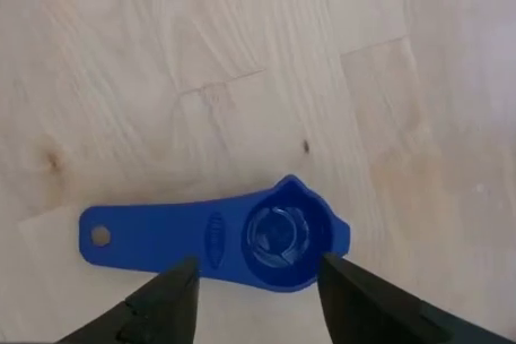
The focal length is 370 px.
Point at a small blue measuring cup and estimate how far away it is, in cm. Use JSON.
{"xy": [232, 235], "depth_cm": 17.1}
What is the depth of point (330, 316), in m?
0.097
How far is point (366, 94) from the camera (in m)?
0.207
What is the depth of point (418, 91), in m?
0.215
